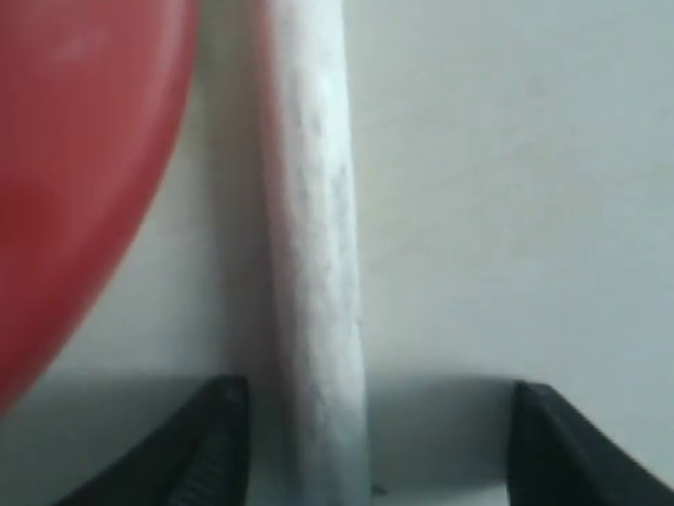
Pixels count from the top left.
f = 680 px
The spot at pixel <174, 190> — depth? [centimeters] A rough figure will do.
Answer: Approximately 11 centimeters.
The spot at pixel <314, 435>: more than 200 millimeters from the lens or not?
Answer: no
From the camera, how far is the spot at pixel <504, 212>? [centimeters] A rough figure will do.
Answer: Looks like 11 centimeters.
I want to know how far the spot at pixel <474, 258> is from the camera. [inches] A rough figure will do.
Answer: Close to 5 inches.
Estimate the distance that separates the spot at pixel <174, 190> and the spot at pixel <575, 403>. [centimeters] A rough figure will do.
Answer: They're about 8 centimeters apart.
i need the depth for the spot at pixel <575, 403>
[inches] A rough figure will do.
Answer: I'd estimate 5 inches.
